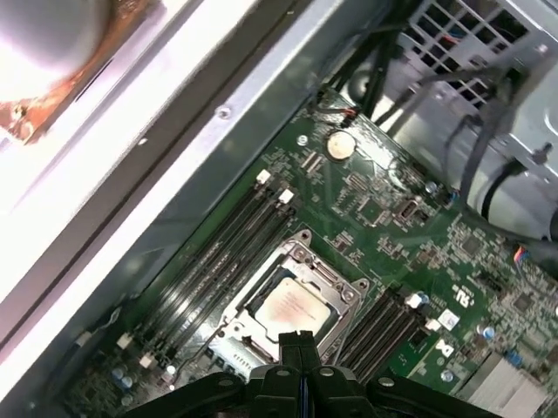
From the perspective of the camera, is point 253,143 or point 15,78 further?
point 15,78

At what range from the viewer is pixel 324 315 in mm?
245

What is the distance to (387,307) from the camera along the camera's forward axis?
9.91 inches

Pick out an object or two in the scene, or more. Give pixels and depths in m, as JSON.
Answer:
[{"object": "cpu", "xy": [296, 306], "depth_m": 0.244}]

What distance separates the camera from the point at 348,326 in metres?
0.251

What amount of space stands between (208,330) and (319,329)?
0.080 m

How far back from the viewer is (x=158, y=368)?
0.817 feet

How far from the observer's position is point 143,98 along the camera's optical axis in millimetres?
275

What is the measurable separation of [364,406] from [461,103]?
0.252 metres

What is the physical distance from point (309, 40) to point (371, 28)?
17.8cm

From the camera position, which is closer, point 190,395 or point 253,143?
point 190,395

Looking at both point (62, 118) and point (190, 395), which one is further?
point (62, 118)

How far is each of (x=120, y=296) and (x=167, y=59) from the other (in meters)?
0.185

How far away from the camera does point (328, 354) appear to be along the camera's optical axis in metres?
0.251

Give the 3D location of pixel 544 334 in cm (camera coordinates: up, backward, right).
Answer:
(-9.2, -25.6, 20.0)

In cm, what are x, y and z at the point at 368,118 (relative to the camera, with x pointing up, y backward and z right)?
(6.9, -25.4, 6.7)

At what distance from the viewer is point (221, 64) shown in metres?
0.101

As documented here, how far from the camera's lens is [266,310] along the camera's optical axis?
24.3 centimetres
